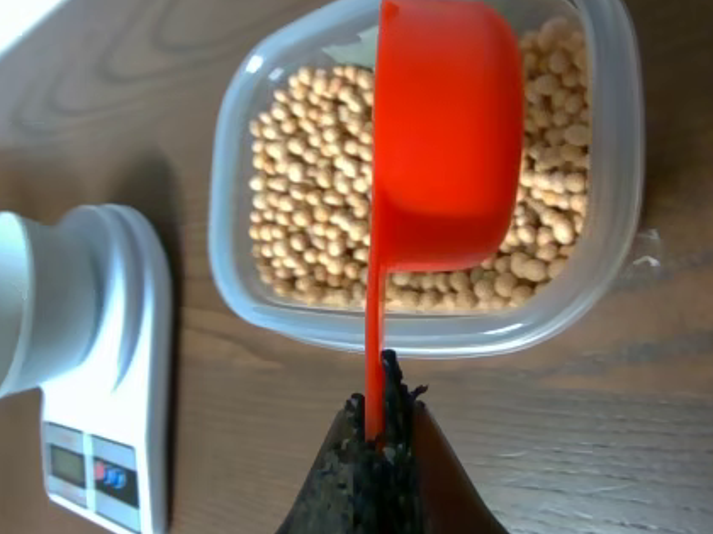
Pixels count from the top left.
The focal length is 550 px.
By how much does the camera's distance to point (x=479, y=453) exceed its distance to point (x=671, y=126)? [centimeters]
3.6
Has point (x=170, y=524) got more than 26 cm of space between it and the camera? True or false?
True
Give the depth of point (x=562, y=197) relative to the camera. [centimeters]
16.3
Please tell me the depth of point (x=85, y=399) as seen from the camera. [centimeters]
38.9
